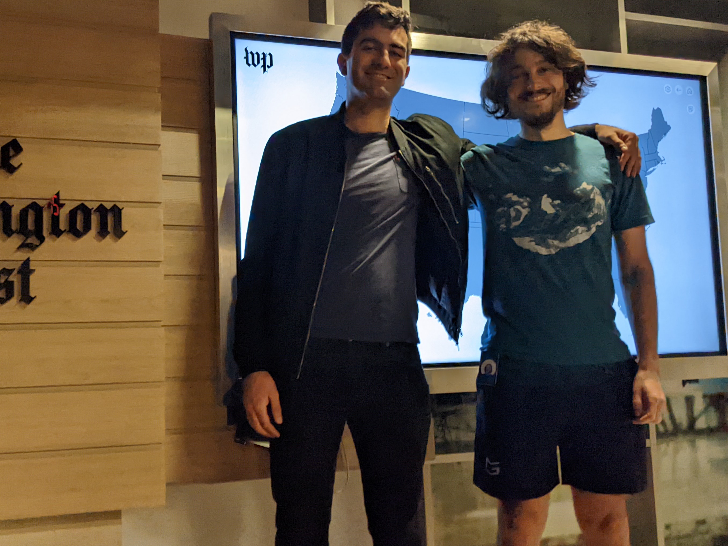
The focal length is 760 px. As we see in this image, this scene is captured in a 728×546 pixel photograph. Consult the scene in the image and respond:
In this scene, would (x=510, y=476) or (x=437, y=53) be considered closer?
(x=510, y=476)

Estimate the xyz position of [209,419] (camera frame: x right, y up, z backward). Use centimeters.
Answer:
(-40, -38, -197)

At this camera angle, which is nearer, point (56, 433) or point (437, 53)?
point (56, 433)

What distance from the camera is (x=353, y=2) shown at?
251 centimetres

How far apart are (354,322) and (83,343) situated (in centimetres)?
66

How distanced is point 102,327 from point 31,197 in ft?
1.12

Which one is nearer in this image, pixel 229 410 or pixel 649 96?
pixel 229 410

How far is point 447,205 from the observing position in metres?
1.68

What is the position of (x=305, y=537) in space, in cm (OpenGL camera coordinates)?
(-12, -52, -150)

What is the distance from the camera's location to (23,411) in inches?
66.3

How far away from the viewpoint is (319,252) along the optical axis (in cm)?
157

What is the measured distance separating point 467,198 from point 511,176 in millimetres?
117

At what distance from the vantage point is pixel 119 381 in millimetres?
1771

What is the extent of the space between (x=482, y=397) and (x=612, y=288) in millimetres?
385

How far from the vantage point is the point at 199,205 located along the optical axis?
6.57ft

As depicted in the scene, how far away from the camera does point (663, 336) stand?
8.44 feet

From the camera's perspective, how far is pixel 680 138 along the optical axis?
8.71ft

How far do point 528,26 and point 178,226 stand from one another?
3.32 ft

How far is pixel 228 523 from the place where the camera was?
7.45ft

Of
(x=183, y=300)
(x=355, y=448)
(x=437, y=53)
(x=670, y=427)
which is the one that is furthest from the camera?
(x=670, y=427)

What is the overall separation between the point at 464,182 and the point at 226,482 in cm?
109

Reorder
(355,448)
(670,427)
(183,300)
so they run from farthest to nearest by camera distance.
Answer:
(670,427)
(183,300)
(355,448)

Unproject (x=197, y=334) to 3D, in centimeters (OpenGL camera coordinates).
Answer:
(-44, -16, -197)
